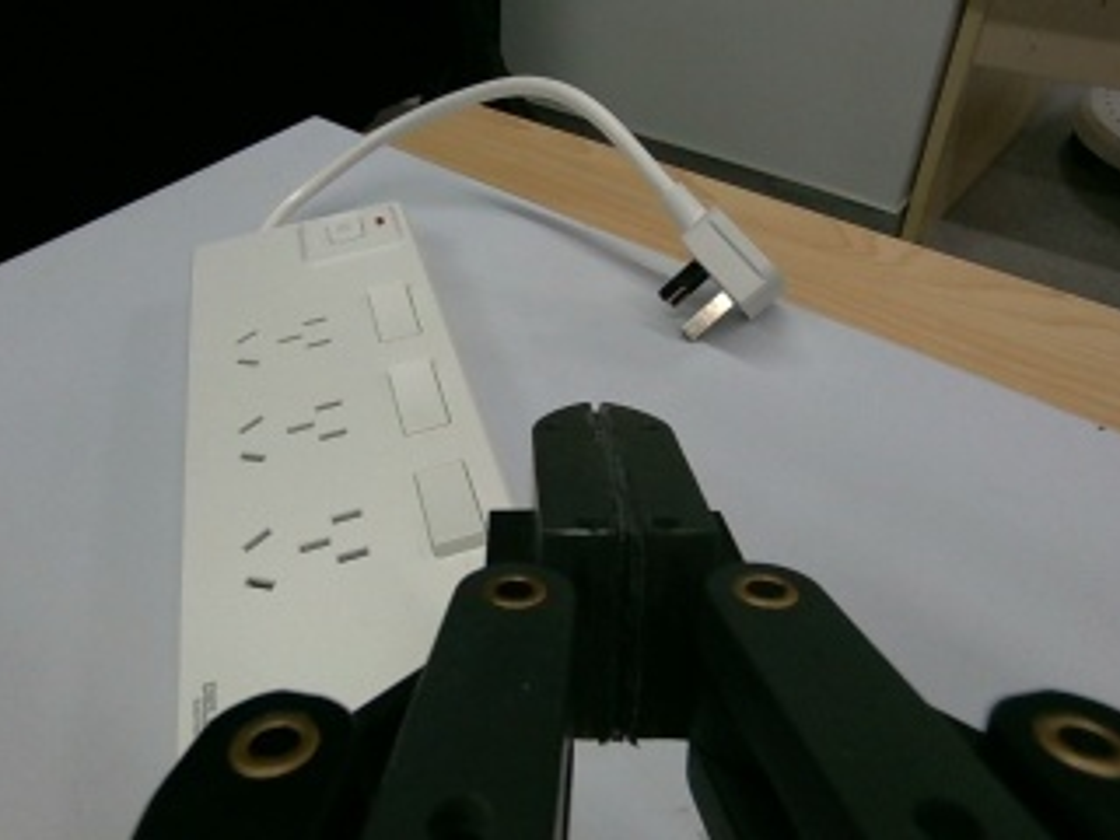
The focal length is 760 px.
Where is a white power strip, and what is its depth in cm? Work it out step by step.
Location: (344, 474)
Opposite edges: (185, 473), (500, 481)
Span in pixels = √((500 - 185)² + (481 - 473)²) = 315 px
Actual span ≈ 8.9 cm
Depth = focal length × actual span / span in pixels = 760 × 8.9 / 315 = 21.5 cm
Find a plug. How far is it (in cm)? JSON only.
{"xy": [729, 260], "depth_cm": 24.9}
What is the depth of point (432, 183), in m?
0.368
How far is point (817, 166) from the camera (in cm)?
132.6
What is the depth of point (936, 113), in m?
1.165
